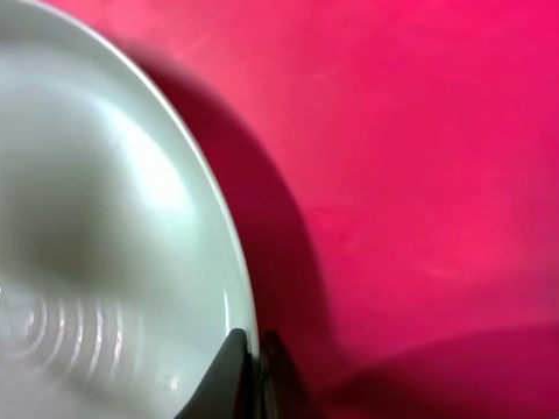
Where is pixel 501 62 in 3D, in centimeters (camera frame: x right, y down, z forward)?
(4.9, -3.3, 8.7)

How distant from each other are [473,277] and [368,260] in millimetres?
24

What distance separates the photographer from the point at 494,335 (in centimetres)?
9.0

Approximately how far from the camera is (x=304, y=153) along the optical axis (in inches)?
3.82

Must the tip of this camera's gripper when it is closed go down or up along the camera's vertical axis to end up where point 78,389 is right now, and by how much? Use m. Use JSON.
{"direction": "down", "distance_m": 0.020}

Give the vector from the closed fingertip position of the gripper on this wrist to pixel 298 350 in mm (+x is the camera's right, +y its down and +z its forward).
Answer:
(12, 3, 5)

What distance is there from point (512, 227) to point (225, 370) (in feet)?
0.231

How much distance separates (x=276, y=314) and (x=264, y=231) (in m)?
0.022

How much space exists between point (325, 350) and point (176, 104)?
0.077 m

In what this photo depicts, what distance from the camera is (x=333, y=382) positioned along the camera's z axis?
0.098m

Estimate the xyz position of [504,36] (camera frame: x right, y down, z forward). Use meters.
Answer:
(0.050, -0.038, 0.087)

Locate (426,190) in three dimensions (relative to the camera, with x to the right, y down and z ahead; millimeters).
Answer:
(35, -5, 92)

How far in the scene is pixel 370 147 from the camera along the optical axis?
9.4 centimetres

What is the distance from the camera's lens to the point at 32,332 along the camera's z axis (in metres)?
0.113

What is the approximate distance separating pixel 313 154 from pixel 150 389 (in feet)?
0.265

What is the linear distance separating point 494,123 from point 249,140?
0.189 feet

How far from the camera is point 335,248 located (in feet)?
0.317

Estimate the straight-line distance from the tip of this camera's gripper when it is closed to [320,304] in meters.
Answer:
0.020

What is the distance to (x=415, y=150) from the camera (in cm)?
9.2

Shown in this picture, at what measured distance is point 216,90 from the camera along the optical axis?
101 millimetres

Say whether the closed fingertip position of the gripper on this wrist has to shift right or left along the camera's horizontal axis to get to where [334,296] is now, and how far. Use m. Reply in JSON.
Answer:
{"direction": "right", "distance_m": 0.021}

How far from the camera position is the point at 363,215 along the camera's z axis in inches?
3.73
